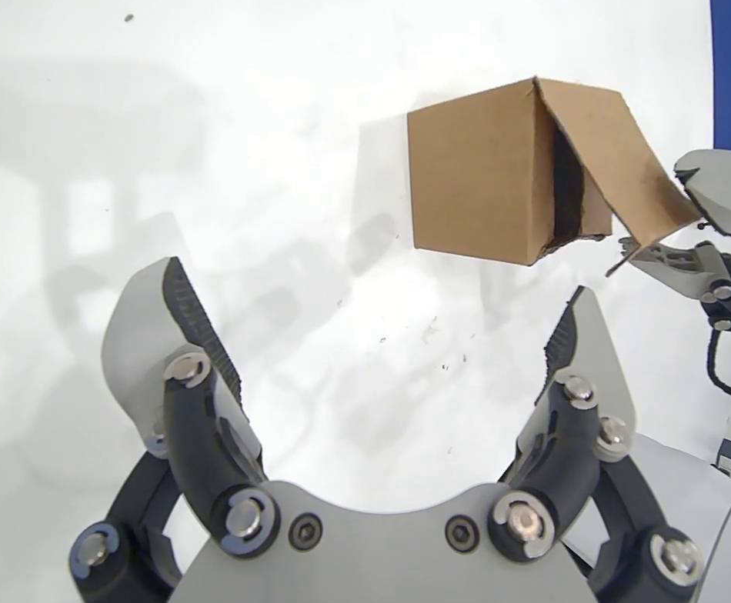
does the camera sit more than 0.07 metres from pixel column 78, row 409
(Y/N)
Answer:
Y
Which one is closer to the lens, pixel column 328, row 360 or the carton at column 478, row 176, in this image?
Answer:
The carton at column 478, row 176 is closer.
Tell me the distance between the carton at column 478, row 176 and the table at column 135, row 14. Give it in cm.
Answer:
About 15.6 centimetres.
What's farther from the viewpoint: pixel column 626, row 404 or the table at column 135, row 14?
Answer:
The table at column 135, row 14 is the farther one.
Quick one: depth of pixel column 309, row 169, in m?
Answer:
0.178 metres or so.
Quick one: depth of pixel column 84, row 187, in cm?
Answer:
13.2 centimetres.
